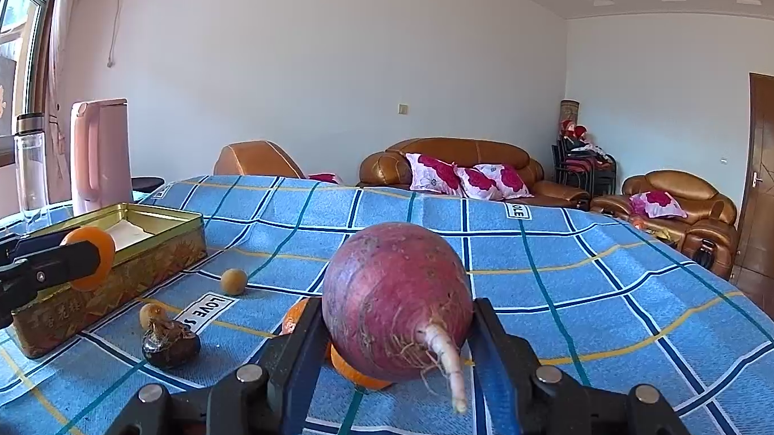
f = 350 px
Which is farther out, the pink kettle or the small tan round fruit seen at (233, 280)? pink kettle
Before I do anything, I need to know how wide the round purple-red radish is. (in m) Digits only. 0.044
